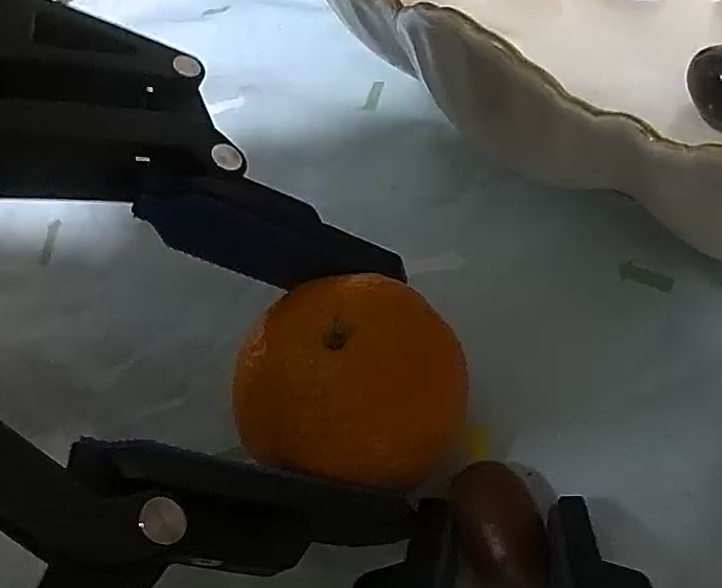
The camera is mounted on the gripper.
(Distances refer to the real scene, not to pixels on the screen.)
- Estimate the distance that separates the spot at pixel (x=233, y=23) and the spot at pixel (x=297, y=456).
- I get 7.3 inches.
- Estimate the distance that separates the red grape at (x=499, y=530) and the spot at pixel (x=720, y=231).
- I get 2.8 inches.
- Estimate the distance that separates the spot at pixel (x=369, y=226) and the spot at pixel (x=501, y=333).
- I get 1.8 inches.
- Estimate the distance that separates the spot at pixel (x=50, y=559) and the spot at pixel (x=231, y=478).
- I get 1.2 inches.
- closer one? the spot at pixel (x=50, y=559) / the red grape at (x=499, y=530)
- The spot at pixel (x=50, y=559) is closest.
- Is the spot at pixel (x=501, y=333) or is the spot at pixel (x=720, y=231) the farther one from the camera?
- The farther one is the spot at pixel (x=501, y=333).
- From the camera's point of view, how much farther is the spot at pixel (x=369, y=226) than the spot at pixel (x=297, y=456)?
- 2.3 inches more distance.
